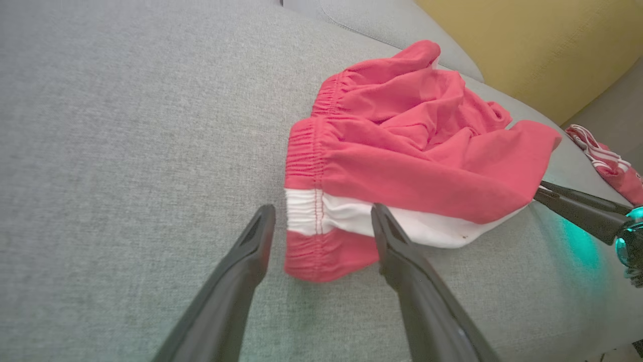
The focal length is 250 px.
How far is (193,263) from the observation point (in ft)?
0.39

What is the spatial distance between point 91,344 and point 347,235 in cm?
11.8

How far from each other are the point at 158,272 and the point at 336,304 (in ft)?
0.30

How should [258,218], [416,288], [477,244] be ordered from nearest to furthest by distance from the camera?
[416,288], [258,218], [477,244]

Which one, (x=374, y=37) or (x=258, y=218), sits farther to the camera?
(x=374, y=37)

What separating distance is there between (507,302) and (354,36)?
0.37m

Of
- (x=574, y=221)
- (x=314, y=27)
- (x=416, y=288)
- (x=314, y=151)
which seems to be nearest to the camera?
(x=416, y=288)

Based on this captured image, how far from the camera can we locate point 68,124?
0.424ft

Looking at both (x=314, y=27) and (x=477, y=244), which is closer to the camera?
(x=477, y=244)

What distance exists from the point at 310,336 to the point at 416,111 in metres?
0.17

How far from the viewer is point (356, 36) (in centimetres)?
35.8

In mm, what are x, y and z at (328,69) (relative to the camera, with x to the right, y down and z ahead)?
(7, -127, 254)

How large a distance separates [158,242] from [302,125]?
0.09 metres

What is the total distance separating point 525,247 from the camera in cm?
21.6

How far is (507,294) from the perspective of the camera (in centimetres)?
18.3

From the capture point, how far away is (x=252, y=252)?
0.08 metres

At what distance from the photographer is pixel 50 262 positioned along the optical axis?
10.0cm

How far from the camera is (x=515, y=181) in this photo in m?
0.21

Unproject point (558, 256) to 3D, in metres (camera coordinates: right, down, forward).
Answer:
(0.231, 0.063, 0.229)

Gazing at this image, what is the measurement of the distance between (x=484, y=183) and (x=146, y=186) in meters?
0.21

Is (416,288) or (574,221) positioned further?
(574,221)

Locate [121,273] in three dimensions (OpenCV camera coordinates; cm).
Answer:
(-9.0, 3.7, 10.8)

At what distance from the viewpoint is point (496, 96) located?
446mm
